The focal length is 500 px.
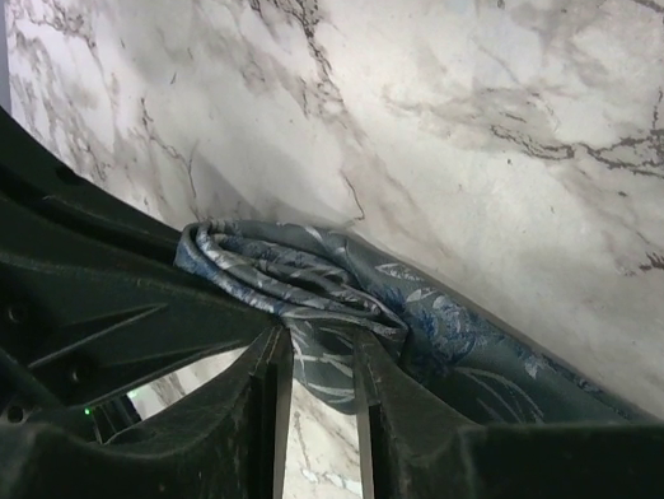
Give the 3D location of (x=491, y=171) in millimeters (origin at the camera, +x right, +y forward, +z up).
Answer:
(40, 126, 20)

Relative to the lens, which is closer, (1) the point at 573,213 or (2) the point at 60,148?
(1) the point at 573,213

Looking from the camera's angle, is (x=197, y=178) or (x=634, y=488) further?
(x=197, y=178)

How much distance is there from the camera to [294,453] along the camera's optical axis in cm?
21.6

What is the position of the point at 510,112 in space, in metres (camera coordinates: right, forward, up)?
(0.043, 0.119, 0.033)

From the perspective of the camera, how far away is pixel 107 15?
272 mm

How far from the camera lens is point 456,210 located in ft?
0.443

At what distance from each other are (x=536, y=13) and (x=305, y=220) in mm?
98

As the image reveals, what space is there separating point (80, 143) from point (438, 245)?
28.7cm

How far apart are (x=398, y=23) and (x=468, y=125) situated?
0.036 m

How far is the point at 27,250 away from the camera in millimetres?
137

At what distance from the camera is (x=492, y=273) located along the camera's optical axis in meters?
0.130

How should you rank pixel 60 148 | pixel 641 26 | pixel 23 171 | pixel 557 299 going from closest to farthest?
pixel 641 26 < pixel 557 299 < pixel 23 171 < pixel 60 148

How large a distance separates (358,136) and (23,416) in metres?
0.145

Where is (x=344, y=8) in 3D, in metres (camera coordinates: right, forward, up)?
(0.004, 0.152, 0.072)

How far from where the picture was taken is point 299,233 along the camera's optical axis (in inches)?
6.60

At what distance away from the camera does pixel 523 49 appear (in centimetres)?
11.5

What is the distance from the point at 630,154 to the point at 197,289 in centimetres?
11.9

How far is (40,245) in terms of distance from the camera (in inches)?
5.51

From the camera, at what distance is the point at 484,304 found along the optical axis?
13.3cm

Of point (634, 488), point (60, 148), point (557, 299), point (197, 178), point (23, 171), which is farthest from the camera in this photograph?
point (60, 148)

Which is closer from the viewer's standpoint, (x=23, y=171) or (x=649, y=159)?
(x=649, y=159)
